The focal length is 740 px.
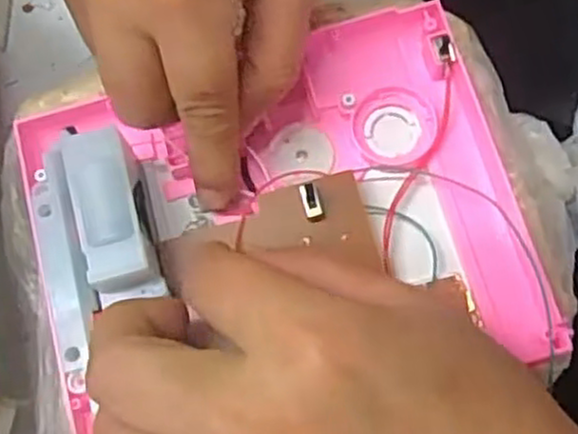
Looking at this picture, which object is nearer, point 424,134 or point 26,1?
point 424,134

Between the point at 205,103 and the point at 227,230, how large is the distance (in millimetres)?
51

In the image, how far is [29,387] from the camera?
0.928 feet

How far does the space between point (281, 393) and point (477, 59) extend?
16.0 cm

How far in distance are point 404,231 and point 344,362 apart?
3.87 inches

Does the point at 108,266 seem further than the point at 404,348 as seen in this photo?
Yes

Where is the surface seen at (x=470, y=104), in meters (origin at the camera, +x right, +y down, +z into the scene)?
(0.065, -0.041, 0.271)

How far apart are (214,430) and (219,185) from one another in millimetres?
98

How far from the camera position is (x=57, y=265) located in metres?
0.245

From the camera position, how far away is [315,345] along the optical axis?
180 millimetres

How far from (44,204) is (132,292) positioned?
0.045 meters

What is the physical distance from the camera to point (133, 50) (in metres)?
0.218

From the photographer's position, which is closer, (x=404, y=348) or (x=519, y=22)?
(x=404, y=348)

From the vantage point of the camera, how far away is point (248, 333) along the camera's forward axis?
187 millimetres

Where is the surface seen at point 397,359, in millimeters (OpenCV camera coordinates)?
(27, 35, 183)

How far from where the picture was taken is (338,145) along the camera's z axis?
0.901 ft

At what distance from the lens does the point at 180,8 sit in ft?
0.654

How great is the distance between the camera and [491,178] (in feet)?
0.872

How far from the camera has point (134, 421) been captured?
0.185 metres

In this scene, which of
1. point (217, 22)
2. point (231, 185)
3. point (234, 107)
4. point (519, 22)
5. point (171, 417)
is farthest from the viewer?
point (519, 22)

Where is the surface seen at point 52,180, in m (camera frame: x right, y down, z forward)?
(-0.081, -0.013, 0.252)

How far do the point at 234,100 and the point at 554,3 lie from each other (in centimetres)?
27.3

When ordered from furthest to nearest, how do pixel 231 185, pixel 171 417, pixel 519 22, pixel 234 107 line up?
1. pixel 519 22
2. pixel 231 185
3. pixel 234 107
4. pixel 171 417
